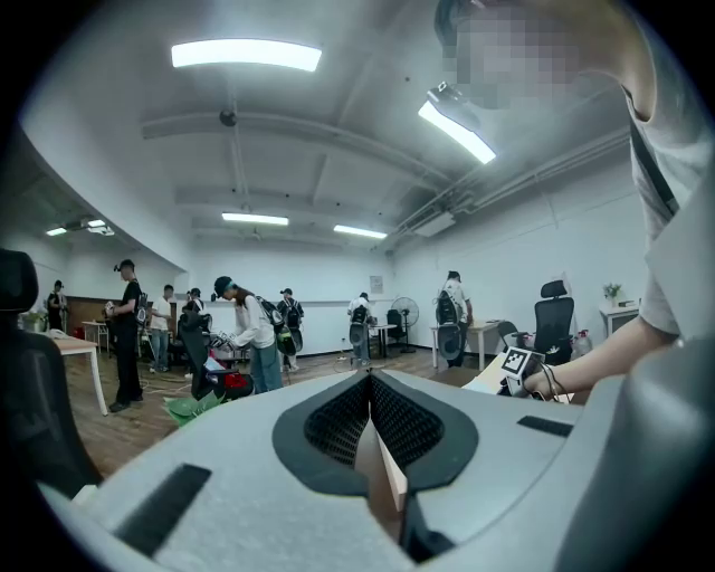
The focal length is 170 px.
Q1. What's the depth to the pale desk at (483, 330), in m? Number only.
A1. 2.11

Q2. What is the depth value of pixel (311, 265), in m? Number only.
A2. 4.44

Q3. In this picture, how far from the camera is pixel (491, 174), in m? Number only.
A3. 2.32

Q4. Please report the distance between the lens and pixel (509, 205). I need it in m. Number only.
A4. 2.35

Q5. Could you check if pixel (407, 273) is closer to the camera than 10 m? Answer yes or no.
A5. yes

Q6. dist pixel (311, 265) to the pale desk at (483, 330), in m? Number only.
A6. 4.10

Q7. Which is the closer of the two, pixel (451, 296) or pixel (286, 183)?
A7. pixel (451, 296)

